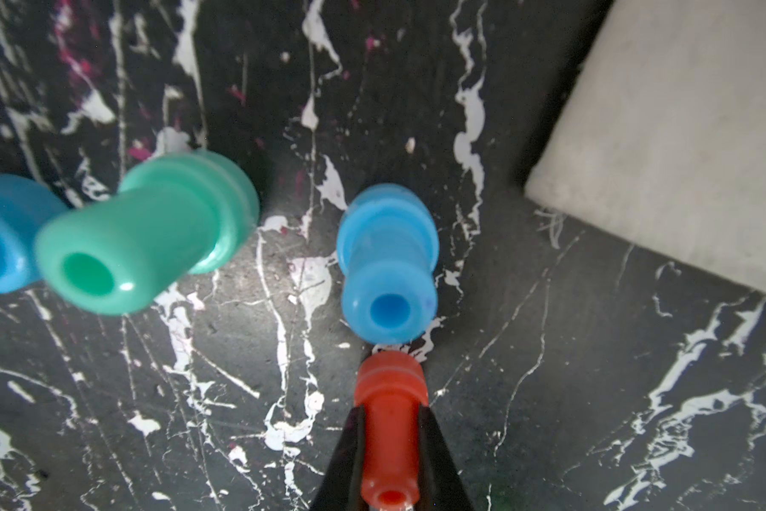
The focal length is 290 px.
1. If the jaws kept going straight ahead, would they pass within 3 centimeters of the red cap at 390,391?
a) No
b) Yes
b
